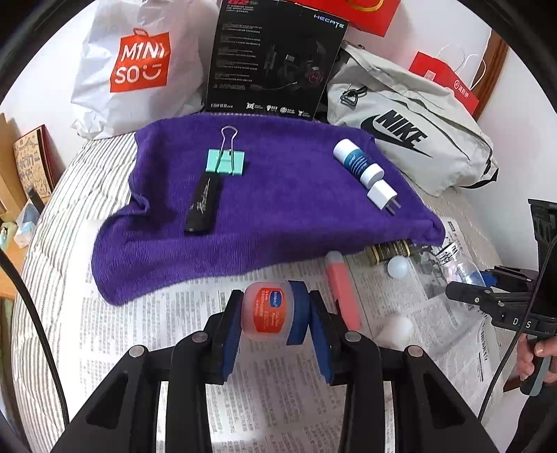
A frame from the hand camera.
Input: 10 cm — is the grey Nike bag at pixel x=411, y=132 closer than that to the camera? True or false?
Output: false
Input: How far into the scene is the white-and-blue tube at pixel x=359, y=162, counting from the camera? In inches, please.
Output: 10.3 in
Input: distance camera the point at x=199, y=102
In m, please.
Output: 0.306 m
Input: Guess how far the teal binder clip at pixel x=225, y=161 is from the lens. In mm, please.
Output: 223 mm
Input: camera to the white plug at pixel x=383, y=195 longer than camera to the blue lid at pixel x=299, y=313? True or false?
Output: true
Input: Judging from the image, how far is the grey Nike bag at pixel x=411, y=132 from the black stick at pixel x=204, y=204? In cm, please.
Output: 36.4 cm
